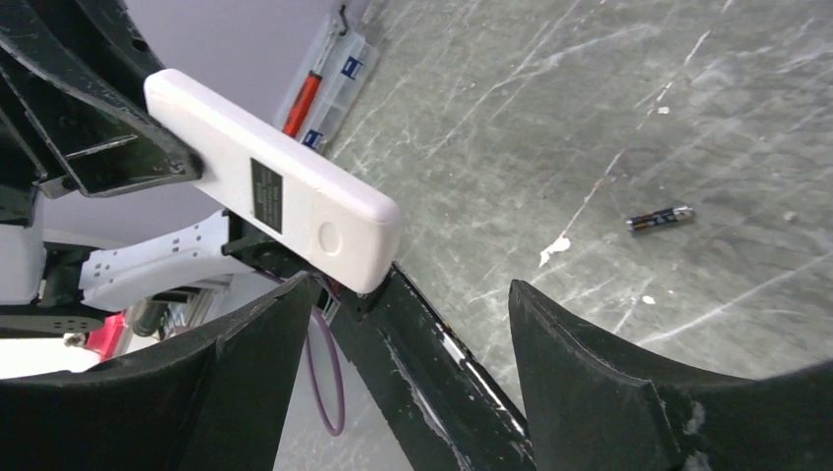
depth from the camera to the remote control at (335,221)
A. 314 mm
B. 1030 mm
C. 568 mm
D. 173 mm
D.
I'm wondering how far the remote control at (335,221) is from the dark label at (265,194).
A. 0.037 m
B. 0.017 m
A.
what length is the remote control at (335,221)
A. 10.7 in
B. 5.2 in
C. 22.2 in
B.
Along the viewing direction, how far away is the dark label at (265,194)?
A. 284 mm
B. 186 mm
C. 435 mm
B.
